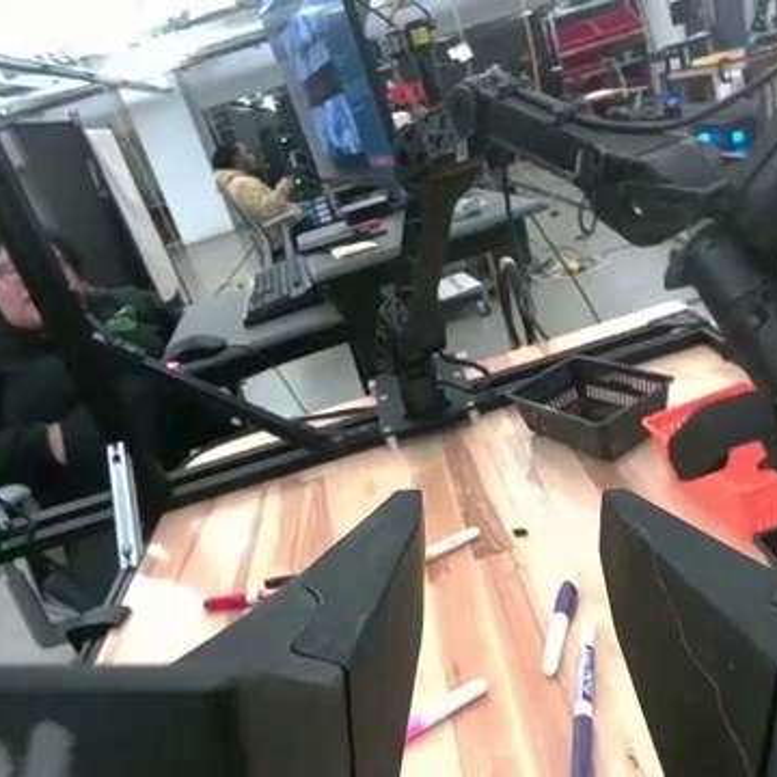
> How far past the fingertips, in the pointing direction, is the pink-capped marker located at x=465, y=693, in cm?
approximately 28.2 cm
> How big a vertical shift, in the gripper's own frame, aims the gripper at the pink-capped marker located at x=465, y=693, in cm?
30.9 cm down
